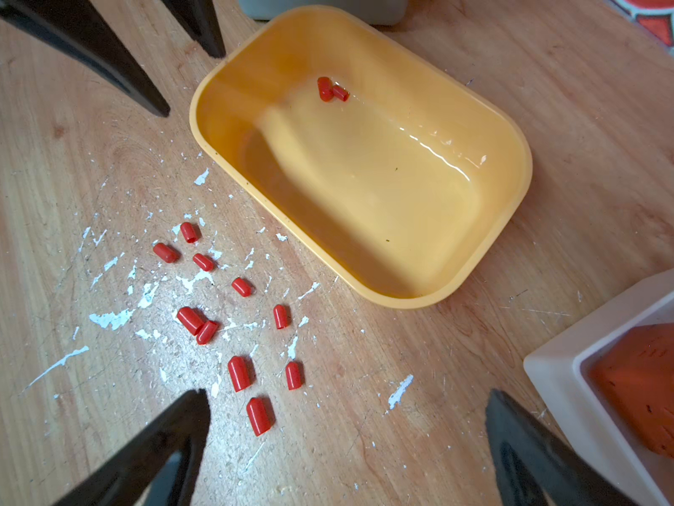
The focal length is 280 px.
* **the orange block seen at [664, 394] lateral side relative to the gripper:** right
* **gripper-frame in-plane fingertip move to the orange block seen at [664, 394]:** right 179 millimeters, then down 55 millimeters
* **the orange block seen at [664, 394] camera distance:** 162 millimeters
